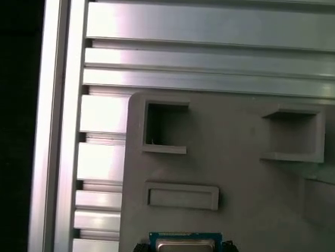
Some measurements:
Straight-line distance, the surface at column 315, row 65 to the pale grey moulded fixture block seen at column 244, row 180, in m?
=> 0.114 m
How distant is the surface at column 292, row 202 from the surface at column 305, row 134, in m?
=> 0.058 m
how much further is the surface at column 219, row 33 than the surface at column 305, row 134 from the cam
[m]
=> 0.036 m
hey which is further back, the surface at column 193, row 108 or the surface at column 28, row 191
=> the surface at column 28, row 191
